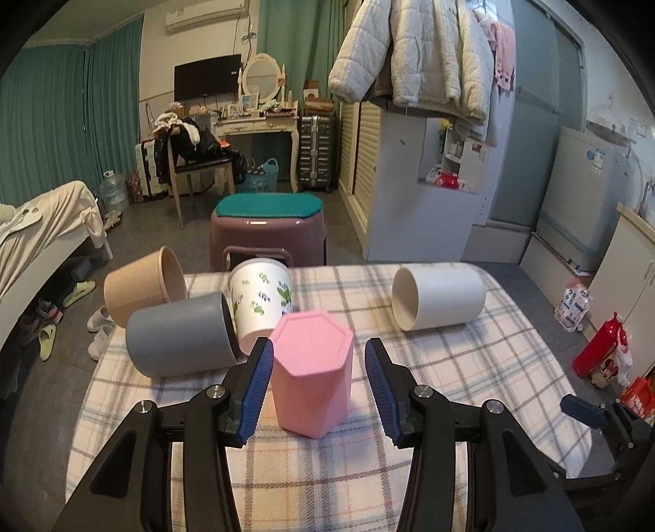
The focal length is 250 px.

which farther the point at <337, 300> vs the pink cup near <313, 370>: point at <337, 300>
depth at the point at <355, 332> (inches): 10.8
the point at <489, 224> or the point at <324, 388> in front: point at <324, 388>
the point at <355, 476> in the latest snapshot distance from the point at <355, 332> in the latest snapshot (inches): 6.1
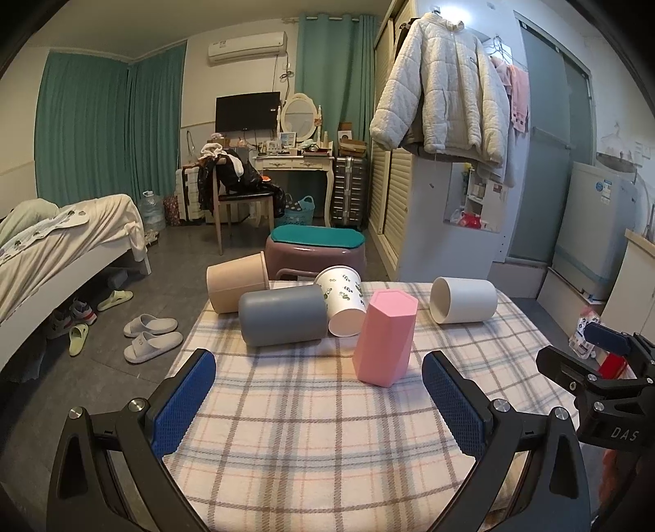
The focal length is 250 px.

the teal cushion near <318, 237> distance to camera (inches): 32.4
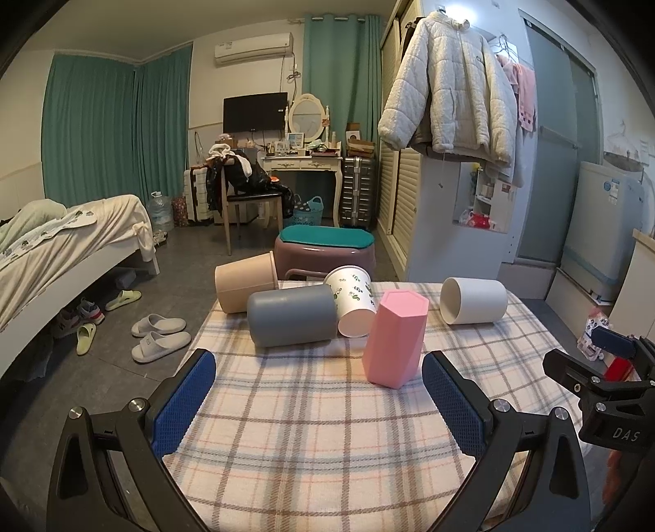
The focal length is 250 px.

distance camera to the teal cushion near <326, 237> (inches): 32.4
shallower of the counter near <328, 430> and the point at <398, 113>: counter near <328, 430>
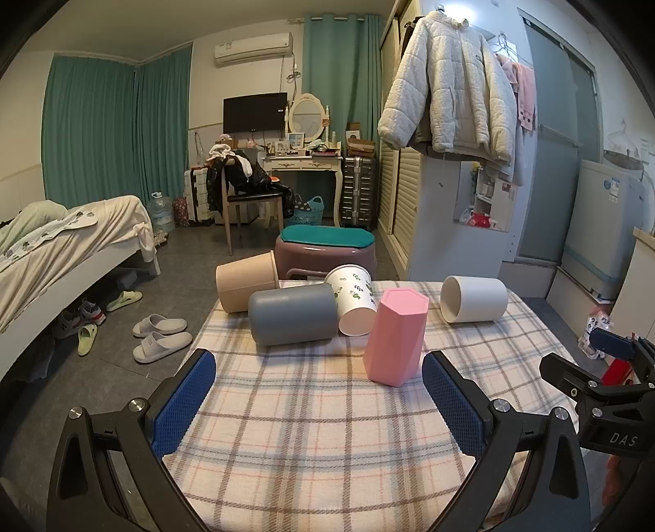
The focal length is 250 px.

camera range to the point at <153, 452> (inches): 1.7
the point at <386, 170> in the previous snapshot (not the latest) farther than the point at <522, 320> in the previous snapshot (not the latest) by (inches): 67.6
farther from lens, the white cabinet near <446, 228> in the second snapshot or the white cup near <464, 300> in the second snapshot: white cabinet
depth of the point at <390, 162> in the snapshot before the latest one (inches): 75.7
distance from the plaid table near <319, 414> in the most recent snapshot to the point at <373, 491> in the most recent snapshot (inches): 3.8
